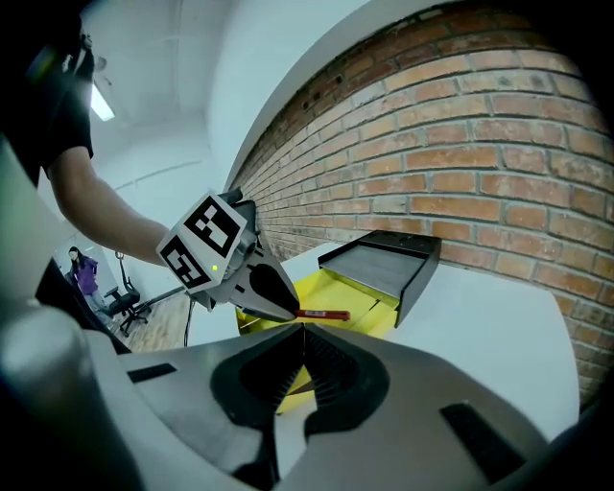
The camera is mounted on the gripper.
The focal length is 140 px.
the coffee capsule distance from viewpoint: not in view
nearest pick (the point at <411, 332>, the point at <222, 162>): the point at <411, 332>
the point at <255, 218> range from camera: 143.4 cm
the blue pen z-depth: blue pen not visible
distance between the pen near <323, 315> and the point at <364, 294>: 13.6 cm
